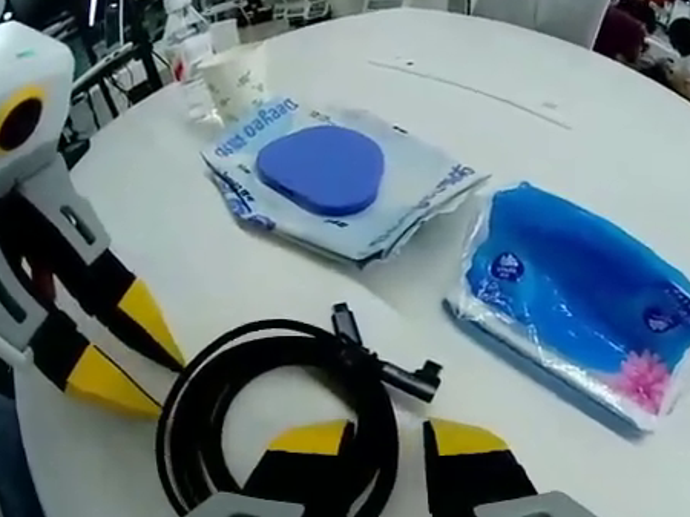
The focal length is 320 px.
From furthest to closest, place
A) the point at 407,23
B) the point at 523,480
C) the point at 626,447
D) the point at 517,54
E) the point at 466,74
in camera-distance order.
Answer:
the point at 407,23 > the point at 517,54 > the point at 466,74 > the point at 626,447 > the point at 523,480

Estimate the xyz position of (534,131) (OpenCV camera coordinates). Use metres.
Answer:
(0.178, -0.127, 0.259)

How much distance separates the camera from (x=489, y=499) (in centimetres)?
5.7

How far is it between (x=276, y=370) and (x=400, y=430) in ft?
0.217

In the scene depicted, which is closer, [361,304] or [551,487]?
[551,487]

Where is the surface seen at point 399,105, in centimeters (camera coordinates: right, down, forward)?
(5.3, -16.1, 31.0)

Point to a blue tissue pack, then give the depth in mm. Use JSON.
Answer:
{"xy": [584, 302], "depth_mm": 122}

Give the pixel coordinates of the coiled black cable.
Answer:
(278, 402)

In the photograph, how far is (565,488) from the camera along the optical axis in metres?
0.091

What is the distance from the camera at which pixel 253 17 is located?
12.822 feet

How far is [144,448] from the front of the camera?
0.131 metres

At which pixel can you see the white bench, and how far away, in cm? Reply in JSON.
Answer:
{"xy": [600, 103], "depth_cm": 30.6}

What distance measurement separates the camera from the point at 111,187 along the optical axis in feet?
1.040

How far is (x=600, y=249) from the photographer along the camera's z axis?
113 mm

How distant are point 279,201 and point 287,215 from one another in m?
0.020

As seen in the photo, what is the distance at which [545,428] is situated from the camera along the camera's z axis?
0.366 ft

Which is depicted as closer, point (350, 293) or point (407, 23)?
point (350, 293)

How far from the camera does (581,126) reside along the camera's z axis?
10.43 inches

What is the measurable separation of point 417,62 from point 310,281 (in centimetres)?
39.2

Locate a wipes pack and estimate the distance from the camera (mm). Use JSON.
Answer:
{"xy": [331, 180], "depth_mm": 218}

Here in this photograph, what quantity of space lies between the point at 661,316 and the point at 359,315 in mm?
154
